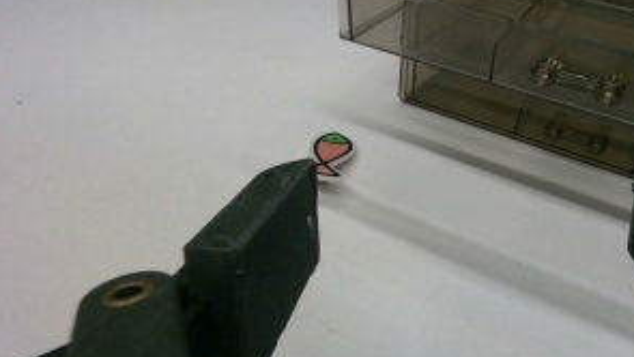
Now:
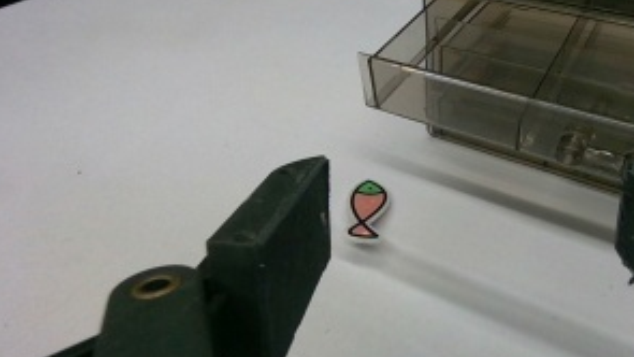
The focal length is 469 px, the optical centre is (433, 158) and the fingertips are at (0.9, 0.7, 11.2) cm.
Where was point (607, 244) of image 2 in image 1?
[576, 205]
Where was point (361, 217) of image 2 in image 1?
[324, 159]
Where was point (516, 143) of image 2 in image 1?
[490, 74]
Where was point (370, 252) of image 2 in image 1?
[330, 194]
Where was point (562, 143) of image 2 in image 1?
[535, 65]
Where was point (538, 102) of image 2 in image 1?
[519, 22]
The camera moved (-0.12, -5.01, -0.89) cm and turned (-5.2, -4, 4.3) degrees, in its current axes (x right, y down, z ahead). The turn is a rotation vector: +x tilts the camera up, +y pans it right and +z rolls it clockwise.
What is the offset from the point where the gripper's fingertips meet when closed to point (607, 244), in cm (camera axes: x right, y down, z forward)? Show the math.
Same point in image 1: (576, 205)
Lens distortion: small
Without the rotation = (576, 205) rotated by (5.2, 4, -4.3) degrees = (614, 151)
Shift in y = 151 − 244 = -93 px
Pixels from centre = 151 − 158 = -7 px
Depth = (focal length × move down − pixels from centre × move ahead) / shift = (469 × (-5.01) − (-7) × (-0.89)) / (-93) = (-2349.69 − 6.23) / (-93) = -2355.92 / (-93) = 25.3 cm
Right of the camera = (x − centre x) × depth / focal length = (607 − 433) × 25.3 / 469 = 9.4 cm
Down from the camera = (y − centre y) × depth / focal length = (244 − 158) × 25.3 / 469 = 4.6 cm
From the fingertips = (right, down, depth) − fingertips = (9.4, 4.6, 25.3) − (0.9, 0.7, 11.2) = (8.5, 3.9, 14.1) cm
Would the fingertips close on that exact spot? no
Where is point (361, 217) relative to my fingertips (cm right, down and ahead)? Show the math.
Same point in image 1: (324, 159)
Lens distortion: small
Without the rotation = (324, 159) rotated by (5.2, 4, -4.3) degrees = (357, 124)
Shift in y = 124 − 217 = -93 px
Pixels from centre = 124 − 158 = -34 px
Depth = (focal length × move down − pixels from centre × move ahead) / shift = (469 × (-5.01) − (-34) × (-0.89)) / (-93) = (-2349.69 − 30.26) / (-93) = -2379.95 / (-93) = 25.6 cm
Right of the camera = (x − centre x) × depth / focal length = (361 − 433) × 25.6 / 469 = -3.9 cm
Down from the camera = (y − centre y) × depth / focal length = (217 − 158) × 25.6 / 469 = 3.2 cm
From the fingertips = (right, down, depth) − fingertips = (-3.9, 3.2, 25.6) − (0.9, 0.7, 11.2) = (-4.8, 2.5, 14.4) cm
Would the fingertips close on that exact spot? no
